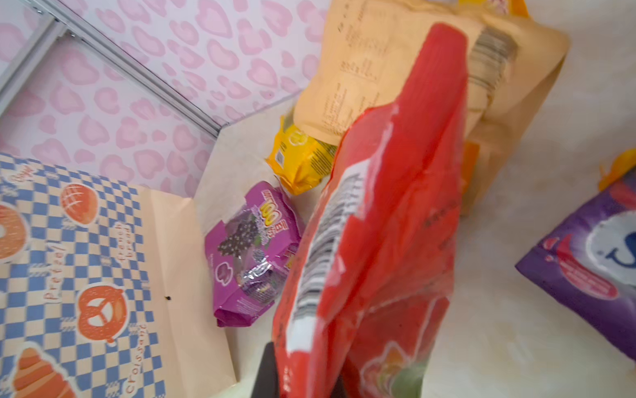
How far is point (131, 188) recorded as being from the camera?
0.358 m

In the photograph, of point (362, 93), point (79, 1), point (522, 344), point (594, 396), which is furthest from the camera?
point (79, 1)

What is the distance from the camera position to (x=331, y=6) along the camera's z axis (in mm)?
337

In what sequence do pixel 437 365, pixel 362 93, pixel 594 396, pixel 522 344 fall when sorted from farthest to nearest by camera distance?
pixel 362 93, pixel 437 365, pixel 522 344, pixel 594 396

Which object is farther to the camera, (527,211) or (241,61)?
(241,61)

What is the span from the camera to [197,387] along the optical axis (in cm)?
29.9

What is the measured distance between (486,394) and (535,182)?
16.4cm

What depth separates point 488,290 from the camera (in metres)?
0.237

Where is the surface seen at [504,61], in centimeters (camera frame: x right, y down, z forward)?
(13.8, -9.6, 21.9)

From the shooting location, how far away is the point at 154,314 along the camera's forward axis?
30.0 cm

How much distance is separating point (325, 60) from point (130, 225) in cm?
31.3

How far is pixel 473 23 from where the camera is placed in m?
0.233

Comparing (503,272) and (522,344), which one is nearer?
(522,344)

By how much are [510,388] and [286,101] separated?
21.34 inches

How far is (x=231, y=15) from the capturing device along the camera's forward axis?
0.487m

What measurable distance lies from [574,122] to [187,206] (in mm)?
467

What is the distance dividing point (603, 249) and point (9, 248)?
1.447ft

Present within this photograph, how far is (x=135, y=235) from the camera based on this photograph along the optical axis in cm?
32.9

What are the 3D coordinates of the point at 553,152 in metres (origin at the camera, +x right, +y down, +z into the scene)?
(0.199, -0.037, 0.252)

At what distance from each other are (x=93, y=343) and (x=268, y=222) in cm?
21.0

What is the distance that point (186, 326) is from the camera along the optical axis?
32.3cm

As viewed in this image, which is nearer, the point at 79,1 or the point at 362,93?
the point at 362,93

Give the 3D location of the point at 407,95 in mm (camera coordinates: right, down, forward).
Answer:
(23, -25, 74)
